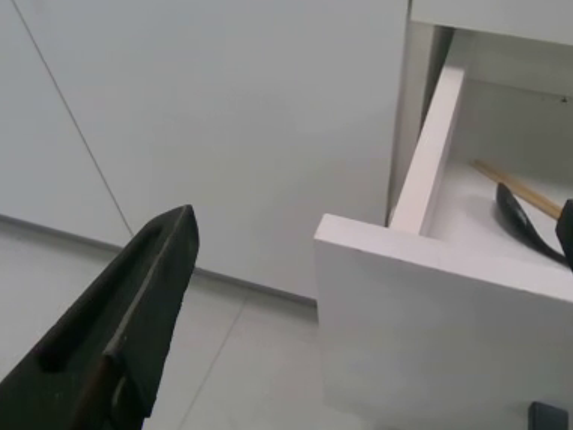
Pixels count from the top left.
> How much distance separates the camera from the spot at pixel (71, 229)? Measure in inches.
Looks like 33.9 inches.
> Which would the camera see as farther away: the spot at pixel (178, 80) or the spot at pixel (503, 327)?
The spot at pixel (178, 80), I'd say.
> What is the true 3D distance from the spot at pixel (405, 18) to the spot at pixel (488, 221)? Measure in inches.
Roughly 8.4 inches in a straight line.
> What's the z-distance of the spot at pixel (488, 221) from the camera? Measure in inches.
18.6 inches from the camera.
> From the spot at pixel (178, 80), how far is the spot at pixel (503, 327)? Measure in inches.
Straight line: 16.3 inches.
